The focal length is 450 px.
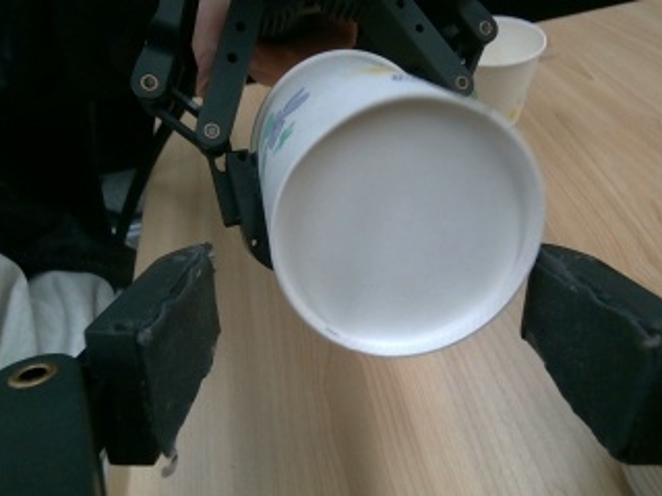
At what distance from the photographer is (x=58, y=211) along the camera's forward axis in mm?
333

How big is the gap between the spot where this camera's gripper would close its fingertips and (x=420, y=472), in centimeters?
13.6

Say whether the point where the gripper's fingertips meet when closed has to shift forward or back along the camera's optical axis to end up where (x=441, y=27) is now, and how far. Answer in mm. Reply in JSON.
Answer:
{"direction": "forward", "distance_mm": 47}

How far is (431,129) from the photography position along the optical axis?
9.1cm

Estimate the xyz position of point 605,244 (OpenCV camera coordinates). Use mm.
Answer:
(169, -2, 275)

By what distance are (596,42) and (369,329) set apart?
0.472 meters

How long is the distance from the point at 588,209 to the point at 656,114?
13.2 cm

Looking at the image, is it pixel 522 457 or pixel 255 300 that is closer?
pixel 522 457

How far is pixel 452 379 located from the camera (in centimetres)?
23.2

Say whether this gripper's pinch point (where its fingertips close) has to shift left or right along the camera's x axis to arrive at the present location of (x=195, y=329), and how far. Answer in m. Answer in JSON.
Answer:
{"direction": "left", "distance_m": 0.035}

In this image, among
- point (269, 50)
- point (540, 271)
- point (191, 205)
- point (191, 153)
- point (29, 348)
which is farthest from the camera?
point (191, 153)

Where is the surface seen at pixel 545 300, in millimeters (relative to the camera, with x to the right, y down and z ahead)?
(43, 11, 89)

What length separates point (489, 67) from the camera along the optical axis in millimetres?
284

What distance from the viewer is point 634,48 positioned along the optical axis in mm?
422

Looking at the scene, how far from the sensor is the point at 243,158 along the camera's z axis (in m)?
0.141

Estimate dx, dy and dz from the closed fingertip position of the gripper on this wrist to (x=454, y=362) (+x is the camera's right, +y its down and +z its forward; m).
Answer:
(0.056, 0.052, 0.125)

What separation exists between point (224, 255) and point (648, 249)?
0.270 metres

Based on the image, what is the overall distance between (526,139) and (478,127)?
11.60 inches

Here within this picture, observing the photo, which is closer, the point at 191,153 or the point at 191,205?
the point at 191,205

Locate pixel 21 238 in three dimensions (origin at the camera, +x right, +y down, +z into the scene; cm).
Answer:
(-21.5, -0.6, 31.0)

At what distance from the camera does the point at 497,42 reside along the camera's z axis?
330 mm

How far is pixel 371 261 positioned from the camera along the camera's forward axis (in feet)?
0.333

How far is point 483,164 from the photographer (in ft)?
0.314

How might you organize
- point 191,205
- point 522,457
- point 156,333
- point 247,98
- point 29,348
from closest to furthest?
point 156,333
point 522,457
point 29,348
point 191,205
point 247,98

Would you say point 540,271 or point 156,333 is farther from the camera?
point 540,271

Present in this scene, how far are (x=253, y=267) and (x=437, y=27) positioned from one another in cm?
19.1
